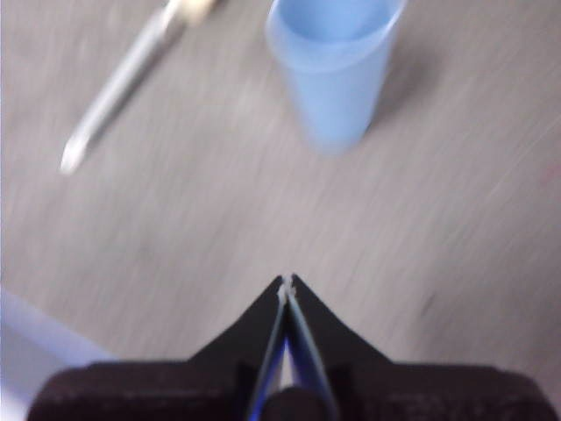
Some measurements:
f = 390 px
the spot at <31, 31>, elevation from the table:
0.0 inches
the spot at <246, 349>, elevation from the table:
8.1 inches
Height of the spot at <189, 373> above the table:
9.4 inches
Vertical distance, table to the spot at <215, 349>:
8.2 inches
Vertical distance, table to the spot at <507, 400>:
9.2 inches
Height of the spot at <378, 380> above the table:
9.2 inches
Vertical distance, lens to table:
11.2 inches
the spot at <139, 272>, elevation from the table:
0.0 inches
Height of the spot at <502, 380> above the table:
9.1 inches
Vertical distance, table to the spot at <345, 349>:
8.0 inches
